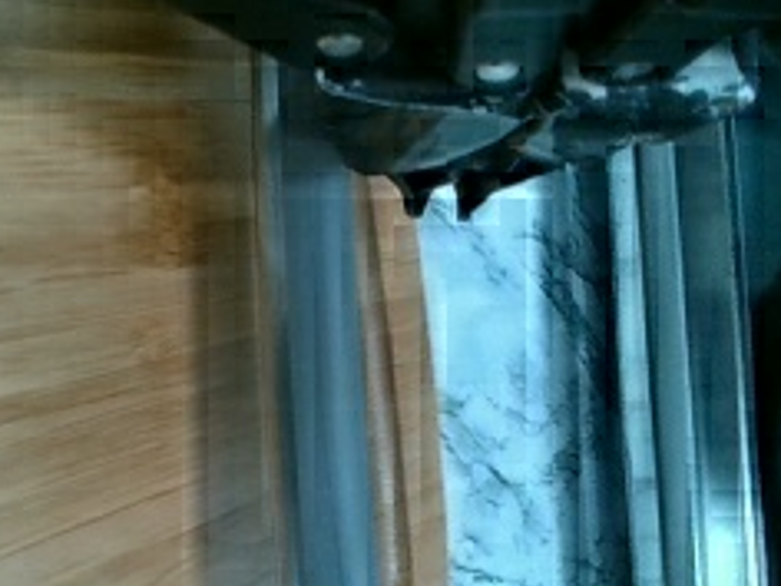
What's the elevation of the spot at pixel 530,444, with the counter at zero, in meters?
Roughly 0.000 metres
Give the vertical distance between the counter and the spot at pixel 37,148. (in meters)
Roughly 0.026 metres
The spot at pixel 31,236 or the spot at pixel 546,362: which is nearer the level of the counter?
The spot at pixel 546,362
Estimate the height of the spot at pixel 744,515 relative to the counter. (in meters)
Roughly 0.047 metres
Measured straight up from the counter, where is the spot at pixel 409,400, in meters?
Roughly 0.022 metres
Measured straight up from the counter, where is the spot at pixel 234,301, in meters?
Roughly 0.024 metres
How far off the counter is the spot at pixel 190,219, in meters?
Roughly 0.025 metres
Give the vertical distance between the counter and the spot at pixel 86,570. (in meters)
Roughly 0.025 metres
